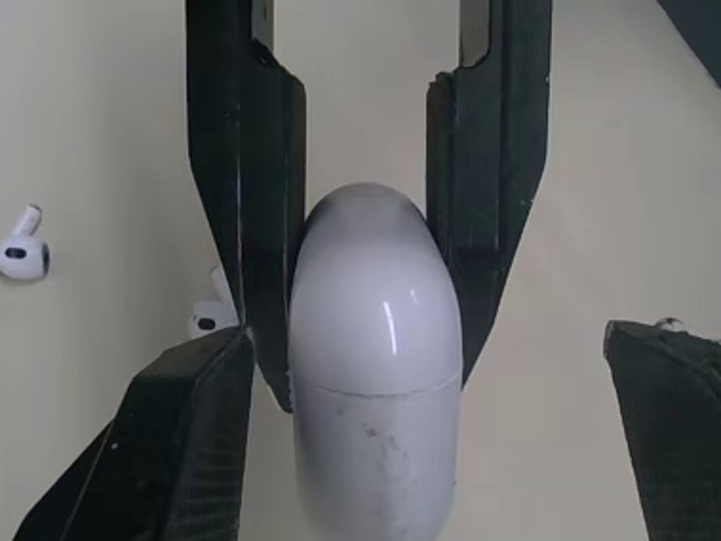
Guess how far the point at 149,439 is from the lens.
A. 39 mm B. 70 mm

B. 70 mm

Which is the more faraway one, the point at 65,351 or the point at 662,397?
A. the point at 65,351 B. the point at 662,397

A. the point at 65,351

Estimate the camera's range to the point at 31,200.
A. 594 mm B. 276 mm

B. 276 mm

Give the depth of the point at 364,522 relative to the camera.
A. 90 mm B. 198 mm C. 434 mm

A. 90 mm

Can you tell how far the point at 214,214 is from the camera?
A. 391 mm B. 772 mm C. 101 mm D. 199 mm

C. 101 mm

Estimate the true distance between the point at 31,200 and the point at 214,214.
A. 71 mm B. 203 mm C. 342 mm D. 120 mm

B. 203 mm

